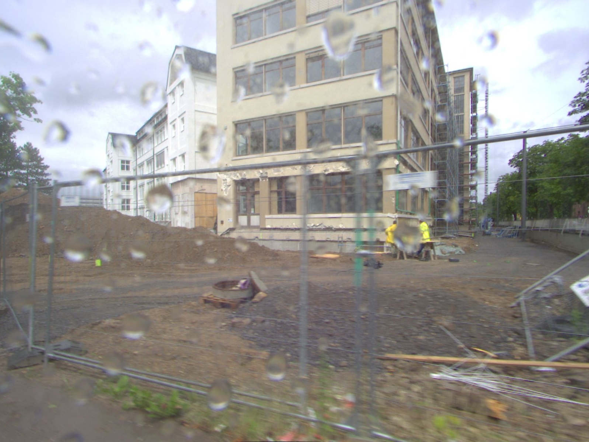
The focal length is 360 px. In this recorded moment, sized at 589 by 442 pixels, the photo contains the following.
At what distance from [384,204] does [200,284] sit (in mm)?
7976

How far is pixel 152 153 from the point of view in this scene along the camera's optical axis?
208ft

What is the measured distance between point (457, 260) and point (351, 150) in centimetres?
1044

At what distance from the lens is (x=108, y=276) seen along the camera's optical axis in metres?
10.6

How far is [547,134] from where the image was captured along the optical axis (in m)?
2.04

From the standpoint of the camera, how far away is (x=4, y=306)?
6308 millimetres

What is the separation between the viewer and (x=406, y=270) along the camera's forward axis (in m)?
12.6

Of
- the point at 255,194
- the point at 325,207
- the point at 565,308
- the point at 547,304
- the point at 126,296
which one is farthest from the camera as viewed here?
the point at 255,194

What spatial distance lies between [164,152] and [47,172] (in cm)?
3005

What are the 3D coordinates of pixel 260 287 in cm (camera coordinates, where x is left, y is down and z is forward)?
(61, 115, 644)

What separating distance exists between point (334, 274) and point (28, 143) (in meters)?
78.1

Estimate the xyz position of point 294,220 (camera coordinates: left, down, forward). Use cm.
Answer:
(1, -3, 2477)

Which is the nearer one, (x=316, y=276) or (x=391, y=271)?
(x=316, y=276)

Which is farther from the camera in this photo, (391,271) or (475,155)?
(475,155)

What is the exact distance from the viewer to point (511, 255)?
1976cm

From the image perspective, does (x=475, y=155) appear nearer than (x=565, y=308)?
No

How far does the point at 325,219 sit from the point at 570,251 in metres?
13.6

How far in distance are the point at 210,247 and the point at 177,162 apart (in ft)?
93.6

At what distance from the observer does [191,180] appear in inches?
1501

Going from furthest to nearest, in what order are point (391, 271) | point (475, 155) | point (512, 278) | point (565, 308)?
point (475, 155) > point (391, 271) > point (512, 278) > point (565, 308)

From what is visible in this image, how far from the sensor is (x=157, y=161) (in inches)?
2416

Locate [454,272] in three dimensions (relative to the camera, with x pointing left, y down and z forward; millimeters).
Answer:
(-5352, 1661, 12417)

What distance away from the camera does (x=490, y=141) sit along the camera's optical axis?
214 cm
